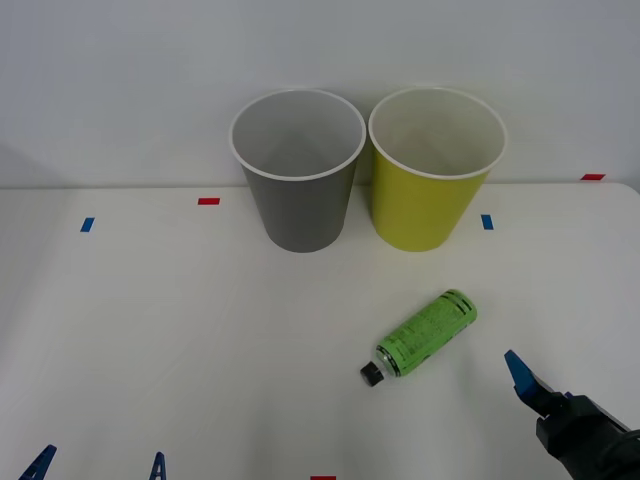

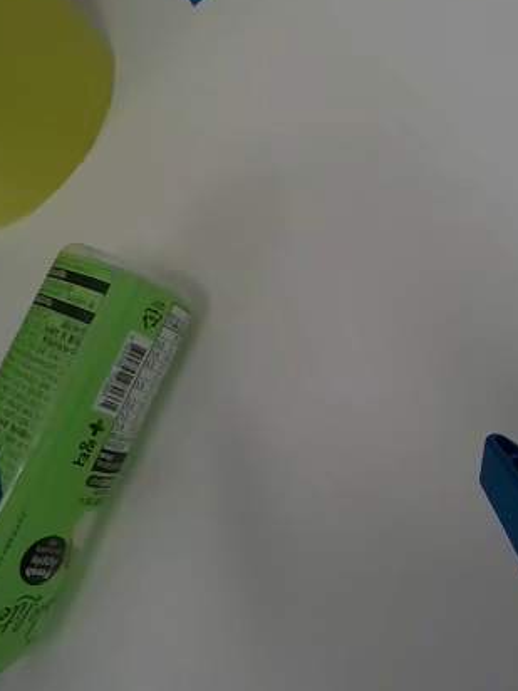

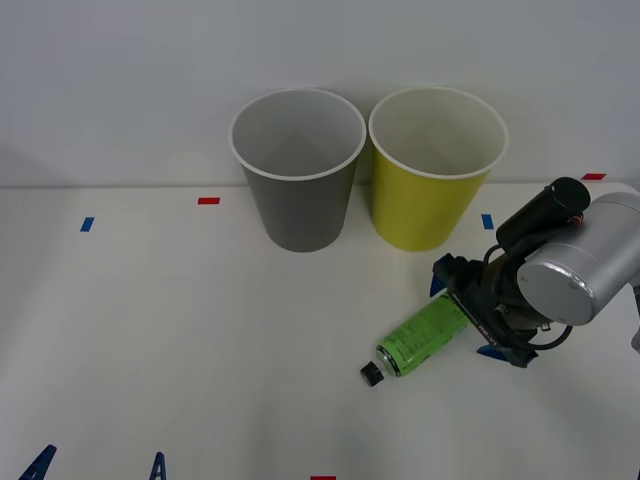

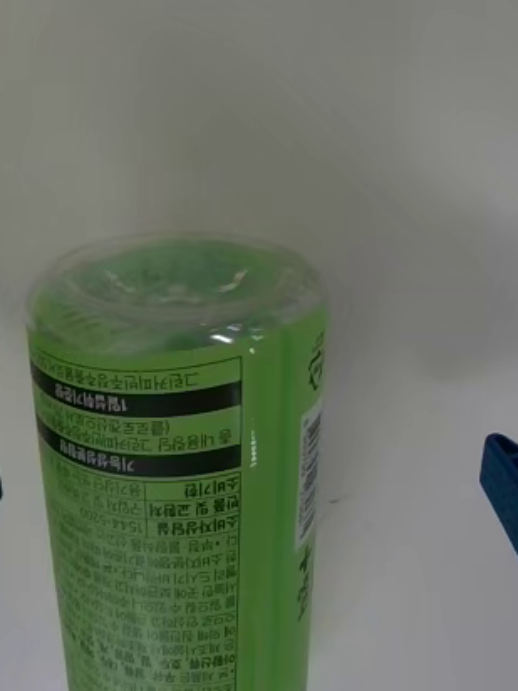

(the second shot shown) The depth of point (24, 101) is 34cm.
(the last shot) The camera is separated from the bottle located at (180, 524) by 13cm.
